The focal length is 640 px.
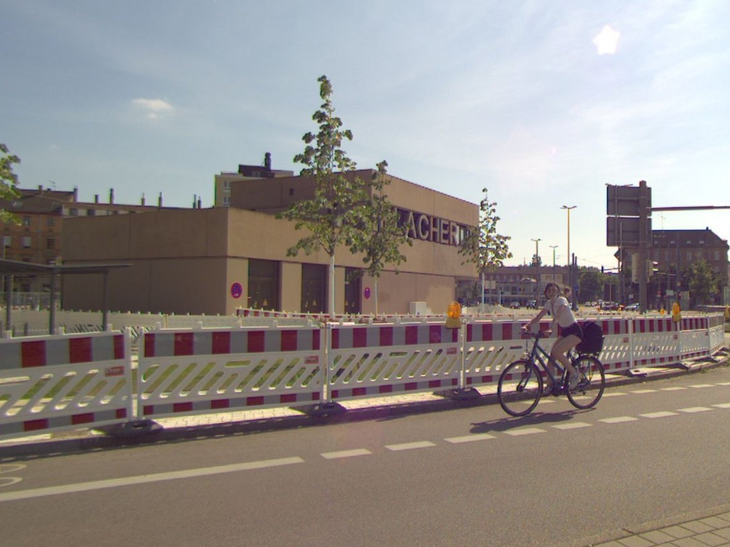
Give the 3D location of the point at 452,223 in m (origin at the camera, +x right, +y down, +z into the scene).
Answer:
(5.39, -2.97, 39.27)

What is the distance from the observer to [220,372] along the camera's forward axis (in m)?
15.6

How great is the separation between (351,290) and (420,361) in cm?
1545

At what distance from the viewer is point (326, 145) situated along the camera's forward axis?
13400 mm

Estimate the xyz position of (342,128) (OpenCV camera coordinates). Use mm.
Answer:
(-425, -2908, 13705)

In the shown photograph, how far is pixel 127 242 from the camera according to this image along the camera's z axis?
26606 millimetres

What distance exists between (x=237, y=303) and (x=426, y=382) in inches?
604

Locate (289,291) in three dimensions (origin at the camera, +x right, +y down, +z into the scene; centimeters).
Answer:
(-293, 72, 2667)

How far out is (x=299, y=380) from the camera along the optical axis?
466 inches

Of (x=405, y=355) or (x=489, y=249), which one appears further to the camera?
(x=489, y=249)

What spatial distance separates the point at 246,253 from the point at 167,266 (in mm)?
2882

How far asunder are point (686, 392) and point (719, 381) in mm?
1558

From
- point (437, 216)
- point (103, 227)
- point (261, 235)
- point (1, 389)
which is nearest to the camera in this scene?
point (1, 389)

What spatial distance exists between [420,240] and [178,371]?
2155 cm

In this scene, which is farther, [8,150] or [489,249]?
[489,249]

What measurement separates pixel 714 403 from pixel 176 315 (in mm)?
16190

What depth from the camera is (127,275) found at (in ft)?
87.1

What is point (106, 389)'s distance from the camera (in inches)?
463

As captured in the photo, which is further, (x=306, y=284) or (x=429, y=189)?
(x=429, y=189)

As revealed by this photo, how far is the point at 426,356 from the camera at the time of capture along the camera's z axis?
17.4 m

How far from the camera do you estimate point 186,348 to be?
7670mm

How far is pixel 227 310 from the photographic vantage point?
23794mm

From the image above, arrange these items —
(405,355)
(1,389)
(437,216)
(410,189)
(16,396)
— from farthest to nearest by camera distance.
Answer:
(437,216) > (410,189) > (405,355) > (1,389) > (16,396)
